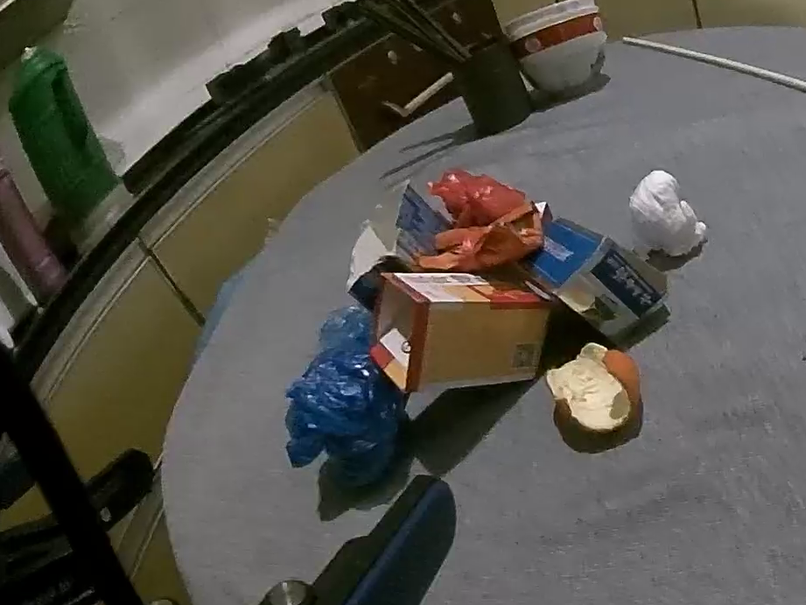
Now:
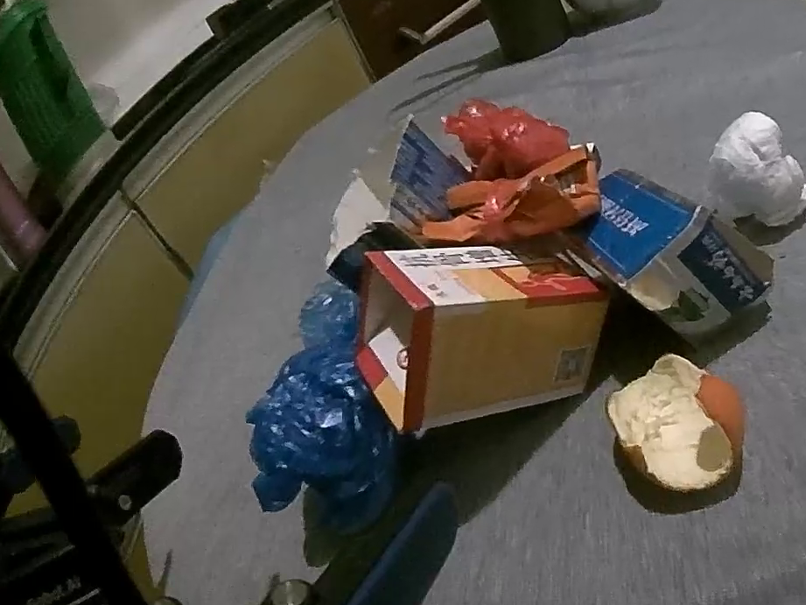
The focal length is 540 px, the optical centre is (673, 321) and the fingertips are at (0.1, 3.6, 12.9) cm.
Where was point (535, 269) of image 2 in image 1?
[497, 287]
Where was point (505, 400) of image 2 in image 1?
[476, 377]
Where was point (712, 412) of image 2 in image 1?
[619, 379]
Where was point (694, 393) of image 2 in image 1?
[607, 369]
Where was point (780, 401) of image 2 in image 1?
[673, 375]
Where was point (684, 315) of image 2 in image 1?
[601, 315]
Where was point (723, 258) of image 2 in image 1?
[624, 273]
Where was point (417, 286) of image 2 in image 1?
[418, 291]
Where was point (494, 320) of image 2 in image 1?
[469, 317]
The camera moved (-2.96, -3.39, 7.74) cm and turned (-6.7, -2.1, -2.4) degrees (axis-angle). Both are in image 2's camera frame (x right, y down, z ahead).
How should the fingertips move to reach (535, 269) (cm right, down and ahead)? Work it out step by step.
Match in image 1: (497, 287)
Lens distortion: small
With the camera's turn undone = (497, 287) rotated by (6.7, 2.1, 2.4) degrees = (519, 217)
Parallax in y = 217 - 269 = -52 px
Pixels from centre = 217 - 321 = -104 px
Depth = (focal length * move down - pixels from centre * move ahead) / parallax = (540 * (-3.39) - (-104) * 7.74) / (-52) = (-1830.6 - (-804.96)) / (-52) = -1025.64 / (-52) = 19.7 cm
Right of the camera: about -5.2 cm
Down from the camera: about -1.9 cm
From the fingertips = (right, down, depth) - fingertips = (-5.2, -1.9, 19.7) - (0.1, 3.6, 12.9) = (-5.3, -5.5, 6.8) cm
Between the fingers? no
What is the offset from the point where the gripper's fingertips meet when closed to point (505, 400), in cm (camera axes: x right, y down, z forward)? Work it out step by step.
Match in image 1: (476, 377)
Lens distortion: small
With the camera's turn undone = (476, 377) rotated by (6.7, 2.1, 2.4) degrees = (498, 306)
Parallax in y = 306 - 400 = -94 px
Pixels from centre = 306 - 321 = -15 px
Depth = (focal length * move down - pixels from centre * move ahead) / parallax = (540 * (-3.39) - (-15) * 7.74) / (-94) = (-1830.6 - (-116.1)) / (-94) = -1714.5 / (-94) = 18.2 cm
Right of the camera: about -5.9 cm
Down from the camera: about 2.8 cm
From the fingertips = (right, down, depth) - fingertips = (-5.9, 2.8, 18.2) - (0.1, 3.6, 12.9) = (-6.0, -0.8, 5.3) cm
Between the fingers? no
